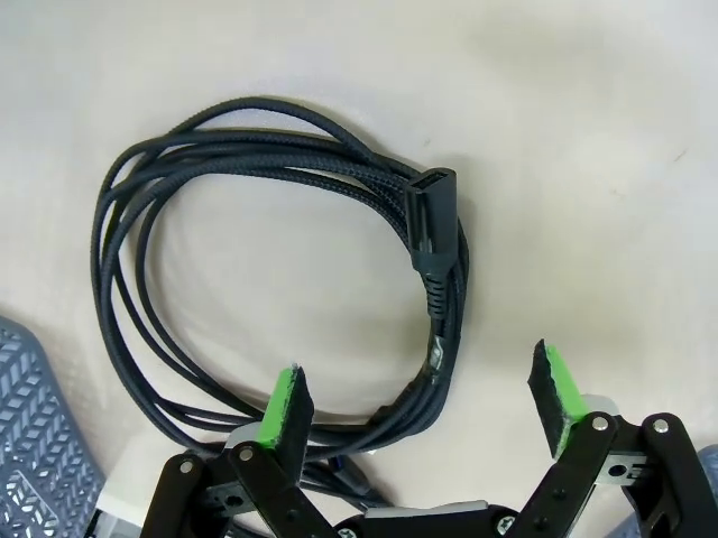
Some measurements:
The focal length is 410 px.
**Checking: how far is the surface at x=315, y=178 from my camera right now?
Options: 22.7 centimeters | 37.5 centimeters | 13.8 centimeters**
13.8 centimeters

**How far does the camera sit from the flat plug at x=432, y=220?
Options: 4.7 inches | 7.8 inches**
4.7 inches

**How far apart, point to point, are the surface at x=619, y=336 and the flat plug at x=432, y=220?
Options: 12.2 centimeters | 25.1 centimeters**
12.2 centimeters

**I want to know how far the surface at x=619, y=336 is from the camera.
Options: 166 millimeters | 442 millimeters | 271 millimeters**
166 millimeters

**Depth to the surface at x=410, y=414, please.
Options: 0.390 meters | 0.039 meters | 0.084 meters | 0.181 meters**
0.181 meters

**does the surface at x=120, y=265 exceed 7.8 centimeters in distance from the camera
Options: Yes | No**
Yes

